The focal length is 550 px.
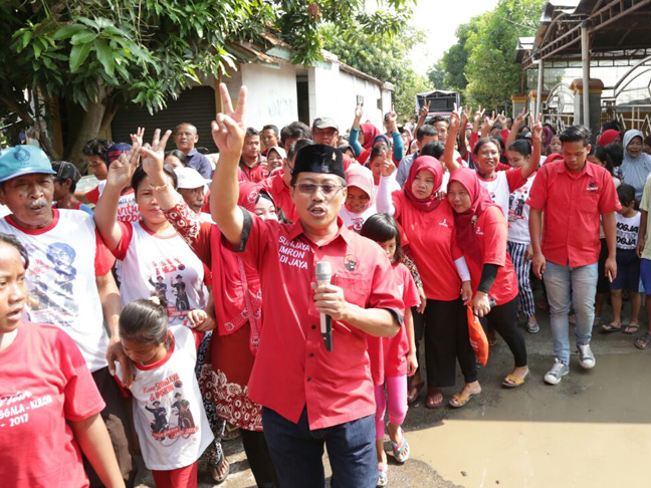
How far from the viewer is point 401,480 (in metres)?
3.32

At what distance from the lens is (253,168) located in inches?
226

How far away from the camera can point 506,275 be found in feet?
13.6

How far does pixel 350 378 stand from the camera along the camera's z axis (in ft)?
6.87

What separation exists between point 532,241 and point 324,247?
2921mm

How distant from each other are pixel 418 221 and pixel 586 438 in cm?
185

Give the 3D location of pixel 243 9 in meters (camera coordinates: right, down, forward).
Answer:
(-0.94, -2.69, 6.31)

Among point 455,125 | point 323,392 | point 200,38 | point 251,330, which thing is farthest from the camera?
point 200,38

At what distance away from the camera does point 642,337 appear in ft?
16.4

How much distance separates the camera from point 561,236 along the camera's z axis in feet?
14.3

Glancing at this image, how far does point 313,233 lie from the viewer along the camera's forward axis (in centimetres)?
215

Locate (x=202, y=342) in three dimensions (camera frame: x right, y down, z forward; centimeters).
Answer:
(-71, 57, 319)

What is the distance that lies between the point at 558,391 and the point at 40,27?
4.86m

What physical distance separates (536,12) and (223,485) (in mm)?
31325

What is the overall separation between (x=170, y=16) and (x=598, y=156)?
4.63 metres

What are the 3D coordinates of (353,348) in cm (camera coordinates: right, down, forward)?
(11, 41, 212)

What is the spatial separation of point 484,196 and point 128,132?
26.7 ft

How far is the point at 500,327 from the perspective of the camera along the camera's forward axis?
4.25 m

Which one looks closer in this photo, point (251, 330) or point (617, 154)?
point (251, 330)

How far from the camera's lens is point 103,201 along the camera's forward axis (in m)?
2.62

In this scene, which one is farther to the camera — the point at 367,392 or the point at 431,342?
the point at 431,342

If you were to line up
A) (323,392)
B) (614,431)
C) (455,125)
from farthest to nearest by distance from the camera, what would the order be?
(455,125)
(614,431)
(323,392)

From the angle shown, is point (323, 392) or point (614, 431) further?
point (614, 431)
